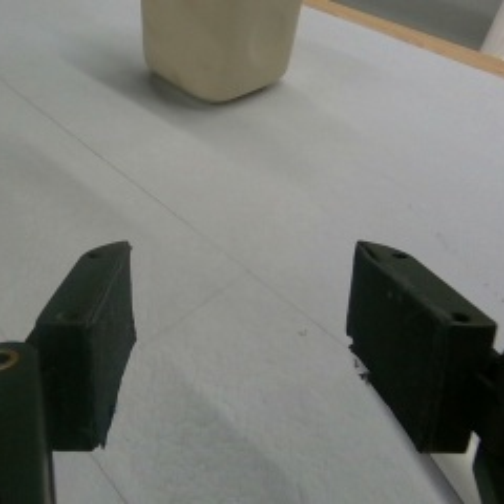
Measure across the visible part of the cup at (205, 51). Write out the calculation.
Actual size ≈ 9.5 cm
Edges: (143, 51), (290, 51)
Apparent size = 290 − 143 = 147 px
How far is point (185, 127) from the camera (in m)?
0.271
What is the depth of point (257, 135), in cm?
26.9
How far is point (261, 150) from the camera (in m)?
0.259
